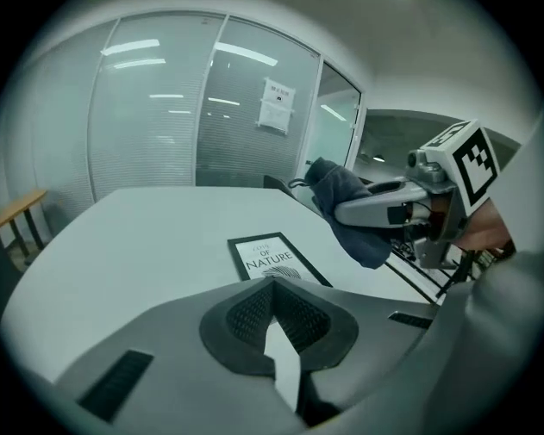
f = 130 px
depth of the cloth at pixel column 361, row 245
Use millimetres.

113 millimetres.

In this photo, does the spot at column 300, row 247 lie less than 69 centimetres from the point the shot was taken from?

Yes.

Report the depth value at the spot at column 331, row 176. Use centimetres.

13.1 centimetres.

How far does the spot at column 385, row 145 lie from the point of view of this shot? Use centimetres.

300.1 centimetres.

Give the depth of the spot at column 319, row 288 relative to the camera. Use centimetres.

8.3 centimetres.

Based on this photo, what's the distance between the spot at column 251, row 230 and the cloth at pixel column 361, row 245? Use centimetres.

31.0 centimetres.

